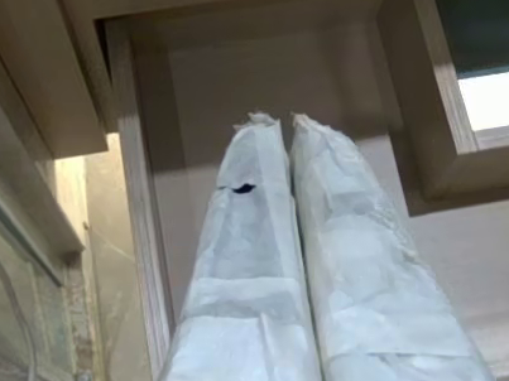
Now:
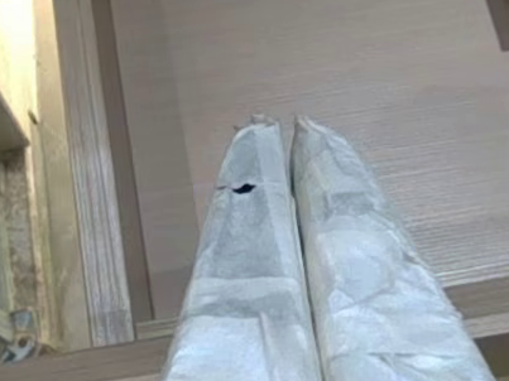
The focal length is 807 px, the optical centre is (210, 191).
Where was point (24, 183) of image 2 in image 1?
[81, 278]
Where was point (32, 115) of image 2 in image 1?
[84, 225]
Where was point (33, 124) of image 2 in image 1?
[85, 230]
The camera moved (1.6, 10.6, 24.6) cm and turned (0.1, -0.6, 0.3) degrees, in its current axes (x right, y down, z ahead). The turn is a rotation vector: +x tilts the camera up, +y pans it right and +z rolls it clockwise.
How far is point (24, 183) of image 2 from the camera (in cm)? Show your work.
In image 1: (81, 278)
Lens distortion: small
Corrected for the turn = (81, 278) rotated by (-0.1, 0.6, -0.3) degrees = (90, 280)
Shift in y = 280 − 183 = 97 px
Pixels from centre = 280 − 191 = 89 px
Depth = (focal length × move down − pixels from centre × move ahead) ÷ shift = (807 × 10.6 − 89 × 24.6) ÷ 97 = (8554.2 − 2189.4) ÷ 97 = 6364.8 ÷ 97 = 65.6 cm
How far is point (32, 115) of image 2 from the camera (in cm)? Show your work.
In image 1: (84, 225)
Lens distortion: small
Corrected for the turn = (84, 225) rotated by (-0.1, 0.6, -0.3) degrees = (93, 227)
Shift in y = 227 − 115 = 112 px
Pixels from centre = 227 − 191 = 36 px
Depth = (focal length × move down − pixels from centre × move ahead) ÷ shift = (807 × 10.6 − 36 × 24.6) ÷ 112 = (8554.2 − 885.6) ÷ 112 = 7668.6 ÷ 112 = 68.5 cm
